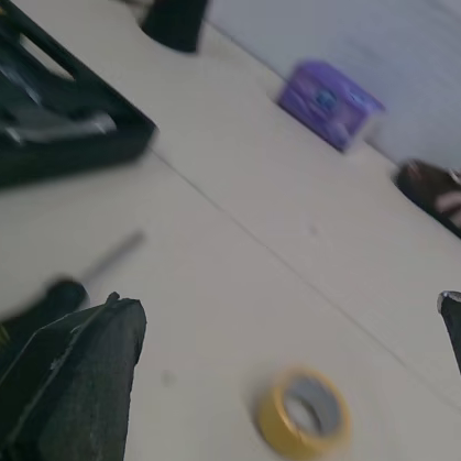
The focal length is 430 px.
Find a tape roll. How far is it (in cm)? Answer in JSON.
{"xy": [304, 413], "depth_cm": 21.8}
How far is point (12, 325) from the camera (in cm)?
17.8
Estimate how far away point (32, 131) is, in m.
0.263
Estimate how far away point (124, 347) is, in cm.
8.8
